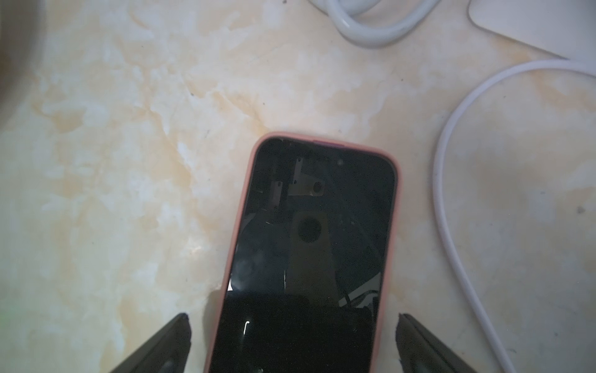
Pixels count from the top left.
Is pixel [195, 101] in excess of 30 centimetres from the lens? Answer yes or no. No.
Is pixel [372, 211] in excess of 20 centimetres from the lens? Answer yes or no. No.
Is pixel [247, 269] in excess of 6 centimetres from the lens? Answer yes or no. Yes.
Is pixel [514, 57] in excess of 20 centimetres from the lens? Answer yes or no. No.
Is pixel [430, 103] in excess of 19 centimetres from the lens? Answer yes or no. No.
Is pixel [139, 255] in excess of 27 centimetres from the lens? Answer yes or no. No.
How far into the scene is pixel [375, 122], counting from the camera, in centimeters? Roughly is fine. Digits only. 12
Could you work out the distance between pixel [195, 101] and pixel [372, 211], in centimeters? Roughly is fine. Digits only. 11
